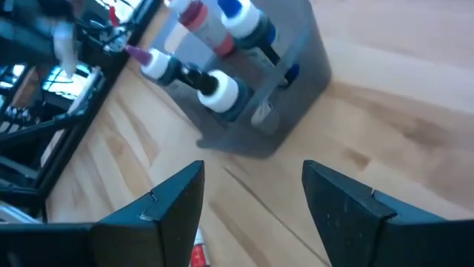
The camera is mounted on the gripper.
Operator: how much to nudge the hand left or right for the tub @ <285, 88>
Robot: right by 1.1 in
